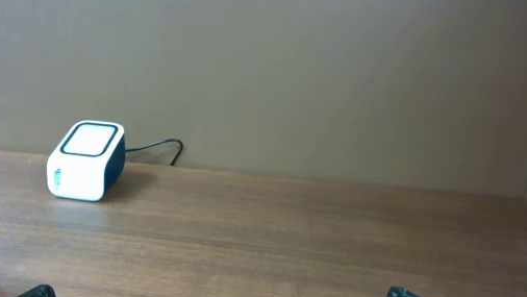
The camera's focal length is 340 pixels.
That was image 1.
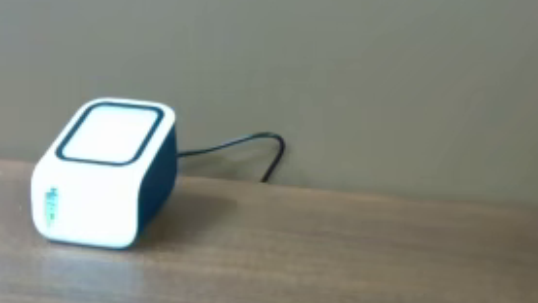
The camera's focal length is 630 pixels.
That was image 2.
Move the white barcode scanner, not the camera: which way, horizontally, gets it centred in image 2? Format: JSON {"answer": "right"}
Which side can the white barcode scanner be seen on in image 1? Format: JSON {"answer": "left"}
